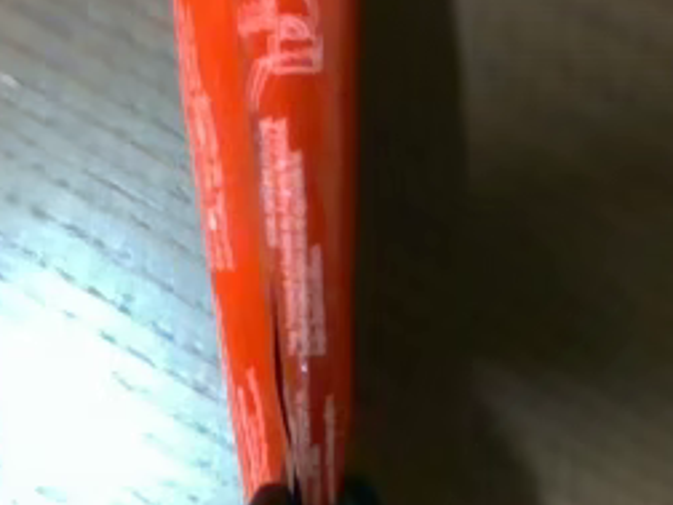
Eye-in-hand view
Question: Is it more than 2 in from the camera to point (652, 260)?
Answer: yes

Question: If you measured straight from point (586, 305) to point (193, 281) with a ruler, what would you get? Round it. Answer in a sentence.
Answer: The actual distance between point (586, 305) and point (193, 281) is close to 5 cm.

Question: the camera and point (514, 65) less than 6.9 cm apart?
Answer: no

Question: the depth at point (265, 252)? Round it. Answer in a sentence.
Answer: Measured from the camera, point (265, 252) is 10 cm away.

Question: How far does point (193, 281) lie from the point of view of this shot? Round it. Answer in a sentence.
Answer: From where the picture was taken, point (193, 281) is about 12 cm away.

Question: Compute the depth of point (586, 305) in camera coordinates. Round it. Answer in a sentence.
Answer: From where the picture was taken, point (586, 305) is about 12 cm away.

